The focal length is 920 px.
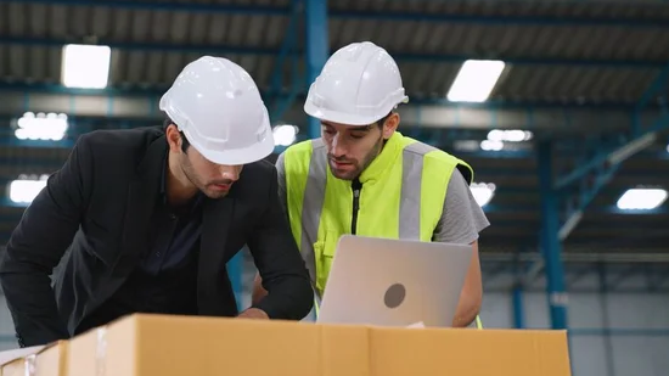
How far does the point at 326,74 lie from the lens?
3088 mm

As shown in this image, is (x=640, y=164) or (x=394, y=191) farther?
(x=640, y=164)

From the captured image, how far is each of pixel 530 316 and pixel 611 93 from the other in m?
9.42

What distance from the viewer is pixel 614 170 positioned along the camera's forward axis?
1646 cm

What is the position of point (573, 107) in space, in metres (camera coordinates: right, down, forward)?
(3.95, -1.33, 15.26)

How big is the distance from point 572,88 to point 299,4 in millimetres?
5041

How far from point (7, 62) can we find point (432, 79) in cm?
635

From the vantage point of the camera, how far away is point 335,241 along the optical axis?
3.10m

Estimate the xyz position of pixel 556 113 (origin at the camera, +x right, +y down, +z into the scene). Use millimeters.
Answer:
(3660, -1223, 15211)

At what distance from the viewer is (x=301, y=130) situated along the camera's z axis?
597 inches

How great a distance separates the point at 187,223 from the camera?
9.18 feet

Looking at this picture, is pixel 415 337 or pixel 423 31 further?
pixel 423 31

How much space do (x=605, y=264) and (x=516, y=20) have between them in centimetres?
1229

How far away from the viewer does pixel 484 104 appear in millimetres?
14863

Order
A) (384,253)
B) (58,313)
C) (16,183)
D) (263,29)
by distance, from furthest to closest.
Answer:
(16,183) > (263,29) > (58,313) > (384,253)

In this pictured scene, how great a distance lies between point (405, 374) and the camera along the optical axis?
72.1 inches

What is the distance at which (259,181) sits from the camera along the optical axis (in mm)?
2855

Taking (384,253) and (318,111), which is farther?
(318,111)

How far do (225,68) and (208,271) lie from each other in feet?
2.06

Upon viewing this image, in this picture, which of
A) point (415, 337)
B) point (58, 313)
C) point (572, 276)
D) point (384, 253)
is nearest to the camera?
point (415, 337)

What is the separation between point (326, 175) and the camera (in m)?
3.21

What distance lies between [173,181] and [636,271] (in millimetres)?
23075

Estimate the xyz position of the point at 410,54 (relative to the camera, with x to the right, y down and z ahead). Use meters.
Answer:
(1.13, -2.00, 13.77)
